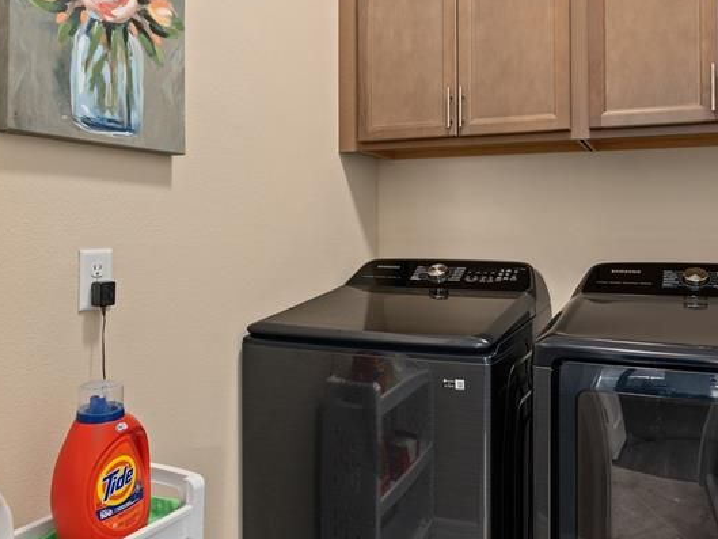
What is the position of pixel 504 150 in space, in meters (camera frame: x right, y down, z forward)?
(0.52, -0.42, 2.16)

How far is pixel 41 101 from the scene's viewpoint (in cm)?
121

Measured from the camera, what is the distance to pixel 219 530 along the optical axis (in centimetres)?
173

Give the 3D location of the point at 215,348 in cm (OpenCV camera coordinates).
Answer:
(-35, 19, 168)

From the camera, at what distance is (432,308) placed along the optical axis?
185 cm

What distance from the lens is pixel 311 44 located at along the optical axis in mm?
2027

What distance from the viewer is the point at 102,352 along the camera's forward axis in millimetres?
1376

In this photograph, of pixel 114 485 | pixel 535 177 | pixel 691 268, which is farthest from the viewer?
pixel 535 177

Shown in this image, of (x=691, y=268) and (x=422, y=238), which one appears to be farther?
(x=422, y=238)

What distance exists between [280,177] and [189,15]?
1.71 feet

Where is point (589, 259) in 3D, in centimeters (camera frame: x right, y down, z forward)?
(82, -3, 215)

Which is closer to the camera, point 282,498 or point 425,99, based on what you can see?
point 282,498

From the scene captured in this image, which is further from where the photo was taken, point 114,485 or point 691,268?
point 691,268

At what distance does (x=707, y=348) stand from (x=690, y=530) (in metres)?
0.39

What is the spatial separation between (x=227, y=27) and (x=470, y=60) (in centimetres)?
76

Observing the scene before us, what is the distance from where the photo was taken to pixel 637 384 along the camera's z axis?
132cm

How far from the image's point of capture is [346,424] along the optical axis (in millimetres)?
1636

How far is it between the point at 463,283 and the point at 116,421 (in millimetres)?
1221

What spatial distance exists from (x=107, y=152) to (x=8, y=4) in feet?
1.07

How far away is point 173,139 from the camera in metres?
1.49

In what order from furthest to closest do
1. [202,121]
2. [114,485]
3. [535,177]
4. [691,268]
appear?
[535,177] > [691,268] > [202,121] > [114,485]

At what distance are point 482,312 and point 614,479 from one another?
0.57 m

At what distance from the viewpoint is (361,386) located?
5.31ft
